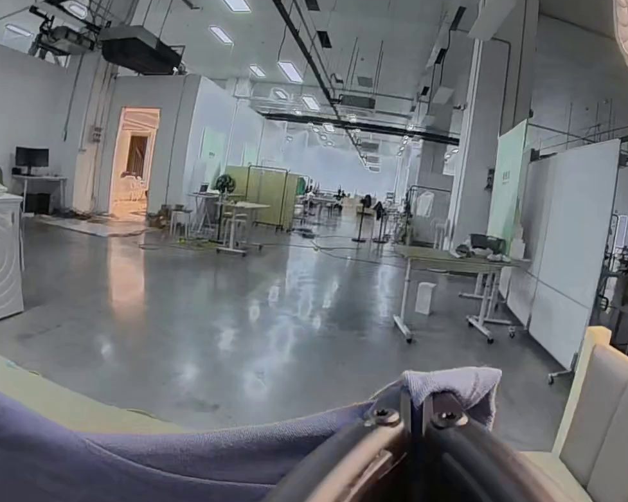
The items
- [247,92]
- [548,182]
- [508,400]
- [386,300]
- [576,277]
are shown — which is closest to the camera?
[508,400]

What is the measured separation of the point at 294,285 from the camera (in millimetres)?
4238

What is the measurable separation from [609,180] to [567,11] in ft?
15.814

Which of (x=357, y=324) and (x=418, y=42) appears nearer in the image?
(x=357, y=324)

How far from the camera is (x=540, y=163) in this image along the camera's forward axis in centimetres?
312.6

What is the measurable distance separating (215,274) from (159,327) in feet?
5.498

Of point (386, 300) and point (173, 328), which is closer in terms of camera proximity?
point (173, 328)

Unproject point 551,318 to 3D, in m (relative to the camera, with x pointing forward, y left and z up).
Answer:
(2.506, -1.903, -0.586)

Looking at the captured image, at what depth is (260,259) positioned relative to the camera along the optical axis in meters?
5.273

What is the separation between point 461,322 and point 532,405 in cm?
160.1

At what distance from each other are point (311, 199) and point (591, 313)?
17.452 feet

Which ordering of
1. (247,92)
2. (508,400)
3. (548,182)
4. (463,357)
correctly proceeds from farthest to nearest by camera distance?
(247,92) > (548,182) > (463,357) > (508,400)

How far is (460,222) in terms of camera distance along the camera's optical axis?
5.292 meters

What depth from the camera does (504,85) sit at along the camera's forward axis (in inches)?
191.31

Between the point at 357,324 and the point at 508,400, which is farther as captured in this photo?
the point at 357,324

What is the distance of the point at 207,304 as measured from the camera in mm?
3367

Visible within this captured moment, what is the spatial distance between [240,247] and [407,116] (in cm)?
411.5

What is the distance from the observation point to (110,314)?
277.9 cm

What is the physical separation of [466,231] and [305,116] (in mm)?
3864

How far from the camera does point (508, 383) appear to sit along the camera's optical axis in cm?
212.0

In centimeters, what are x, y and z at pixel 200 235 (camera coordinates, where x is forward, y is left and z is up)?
(624.9, 197.7, 24.9)

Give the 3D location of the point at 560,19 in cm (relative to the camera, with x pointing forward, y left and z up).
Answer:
(448.7, -403.3, 417.3)

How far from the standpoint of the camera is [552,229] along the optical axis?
271.5 cm
